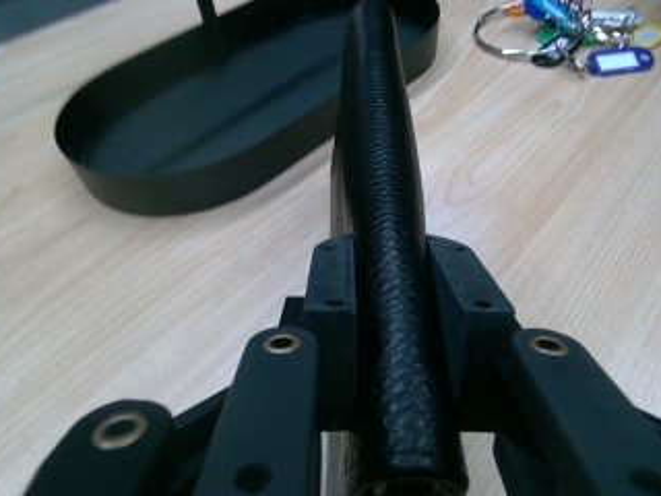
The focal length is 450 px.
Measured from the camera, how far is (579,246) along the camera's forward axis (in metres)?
0.214

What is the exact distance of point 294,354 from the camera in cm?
7.0

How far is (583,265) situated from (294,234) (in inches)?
5.63

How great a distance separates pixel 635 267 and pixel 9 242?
32.7 centimetres

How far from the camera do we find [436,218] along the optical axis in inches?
9.29

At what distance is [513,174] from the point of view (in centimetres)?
25.2

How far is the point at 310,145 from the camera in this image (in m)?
0.277

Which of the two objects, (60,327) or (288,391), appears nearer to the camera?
(288,391)

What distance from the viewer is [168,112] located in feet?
1.077

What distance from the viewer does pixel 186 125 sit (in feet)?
1.039

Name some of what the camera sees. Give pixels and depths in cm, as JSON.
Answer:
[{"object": "black case", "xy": [381, 207], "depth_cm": 11.8}]

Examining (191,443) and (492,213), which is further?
(492,213)

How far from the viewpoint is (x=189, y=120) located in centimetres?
32.0

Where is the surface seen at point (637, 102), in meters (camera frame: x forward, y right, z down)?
(0.283, 0.200, -0.095)

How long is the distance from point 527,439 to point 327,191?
0.206 meters

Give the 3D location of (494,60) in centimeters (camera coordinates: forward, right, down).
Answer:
(33.4, 12.5, -14.2)

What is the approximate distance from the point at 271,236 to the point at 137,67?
187 millimetres

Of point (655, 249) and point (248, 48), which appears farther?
point (248, 48)
